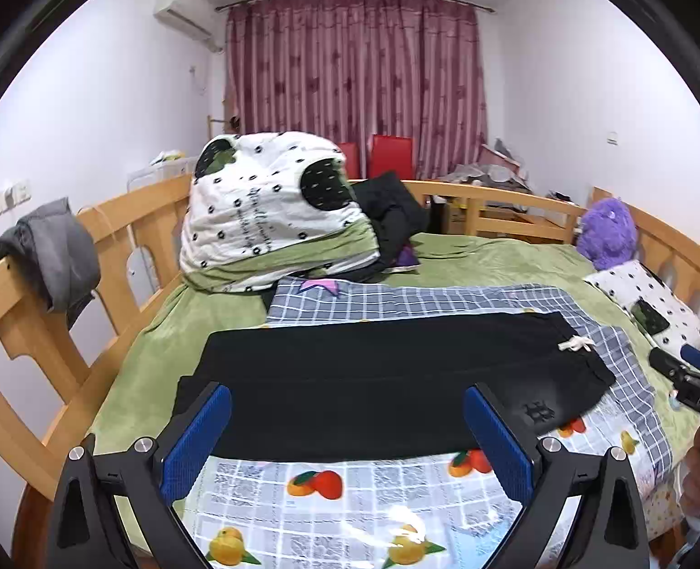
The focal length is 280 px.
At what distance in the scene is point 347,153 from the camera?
2160 millimetres

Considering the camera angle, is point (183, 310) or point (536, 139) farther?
point (536, 139)

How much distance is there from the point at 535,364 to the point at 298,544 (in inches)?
21.83

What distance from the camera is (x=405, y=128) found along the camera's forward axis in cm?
212.7

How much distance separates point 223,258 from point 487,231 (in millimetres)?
1134

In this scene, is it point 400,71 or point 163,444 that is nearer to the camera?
point 163,444

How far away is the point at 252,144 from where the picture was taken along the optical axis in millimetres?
831

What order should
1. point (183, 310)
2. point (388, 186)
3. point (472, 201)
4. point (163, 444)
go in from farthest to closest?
point (472, 201) → point (388, 186) → point (183, 310) → point (163, 444)

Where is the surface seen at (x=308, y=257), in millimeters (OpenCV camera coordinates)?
(-117, -79, 790)

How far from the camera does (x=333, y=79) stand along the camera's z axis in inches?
75.36

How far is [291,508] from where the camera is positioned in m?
0.289

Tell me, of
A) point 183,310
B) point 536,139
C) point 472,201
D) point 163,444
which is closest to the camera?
point 163,444

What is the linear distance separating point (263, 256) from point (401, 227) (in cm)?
44.2

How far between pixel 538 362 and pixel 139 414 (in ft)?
2.762

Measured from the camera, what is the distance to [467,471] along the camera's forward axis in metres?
0.333

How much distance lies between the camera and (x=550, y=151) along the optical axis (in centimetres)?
149.2

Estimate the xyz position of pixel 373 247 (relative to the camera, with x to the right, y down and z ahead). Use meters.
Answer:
(0.070, -0.111, 0.842)

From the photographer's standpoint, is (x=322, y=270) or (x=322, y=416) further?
(x=322, y=270)

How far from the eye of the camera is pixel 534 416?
0.391 m

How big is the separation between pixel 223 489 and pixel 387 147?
2.341 m

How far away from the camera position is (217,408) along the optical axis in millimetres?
94

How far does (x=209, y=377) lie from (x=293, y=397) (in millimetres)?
196

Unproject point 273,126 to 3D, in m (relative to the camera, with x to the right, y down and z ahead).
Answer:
(-0.651, -1.389, 2.096)
